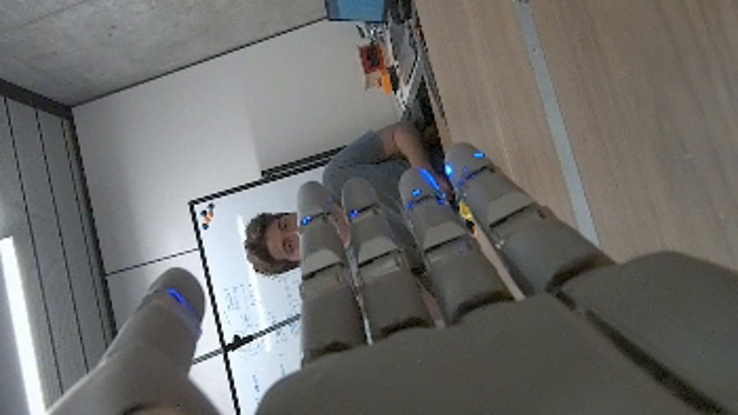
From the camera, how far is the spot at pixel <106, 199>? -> roughly 7.0 feet
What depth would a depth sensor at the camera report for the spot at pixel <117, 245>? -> roughly 6.9 feet
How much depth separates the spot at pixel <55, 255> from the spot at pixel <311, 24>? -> roughly 1.5 feet
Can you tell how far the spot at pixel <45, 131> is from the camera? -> roughly 6.3 feet
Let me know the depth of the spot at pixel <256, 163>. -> roughly 7.2 feet
